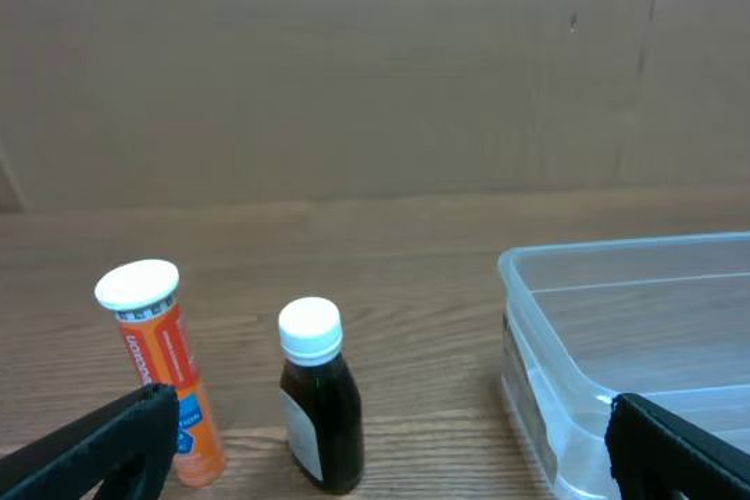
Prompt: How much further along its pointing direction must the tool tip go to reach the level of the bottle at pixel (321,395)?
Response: Around 9.6 cm to go.

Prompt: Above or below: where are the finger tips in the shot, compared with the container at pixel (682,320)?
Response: The finger tips appear below the container at pixel (682,320) in the shot.

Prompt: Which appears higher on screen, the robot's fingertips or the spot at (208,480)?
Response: The robot's fingertips are higher in the 2D image.

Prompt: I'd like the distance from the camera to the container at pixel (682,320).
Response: Depth: 33.8 cm.

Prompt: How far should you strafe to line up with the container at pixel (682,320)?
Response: Approximately 21.9 cm right.

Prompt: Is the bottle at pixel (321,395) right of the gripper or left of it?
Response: Left!

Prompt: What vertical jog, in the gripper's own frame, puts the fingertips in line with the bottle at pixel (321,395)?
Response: It's 8.8 cm down.

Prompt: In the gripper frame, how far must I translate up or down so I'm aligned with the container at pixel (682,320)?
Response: Move 12.3 cm down.

